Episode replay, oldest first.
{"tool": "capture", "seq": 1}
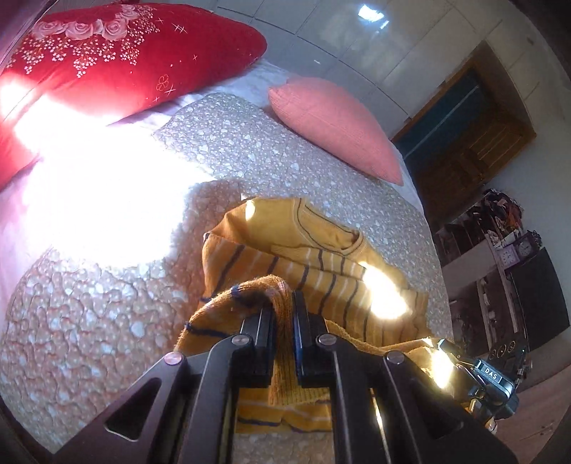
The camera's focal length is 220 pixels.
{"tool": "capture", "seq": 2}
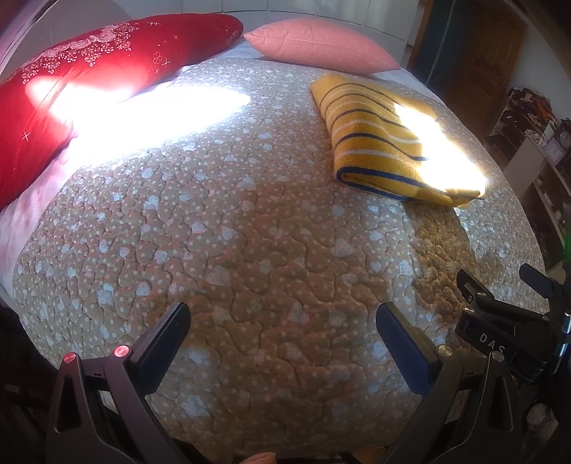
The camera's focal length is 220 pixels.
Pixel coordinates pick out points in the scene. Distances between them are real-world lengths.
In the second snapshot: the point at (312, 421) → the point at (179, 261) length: 146 mm
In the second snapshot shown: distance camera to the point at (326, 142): 252 mm
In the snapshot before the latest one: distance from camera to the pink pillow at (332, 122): 454 mm
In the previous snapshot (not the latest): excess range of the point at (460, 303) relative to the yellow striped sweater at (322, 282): 1045 mm
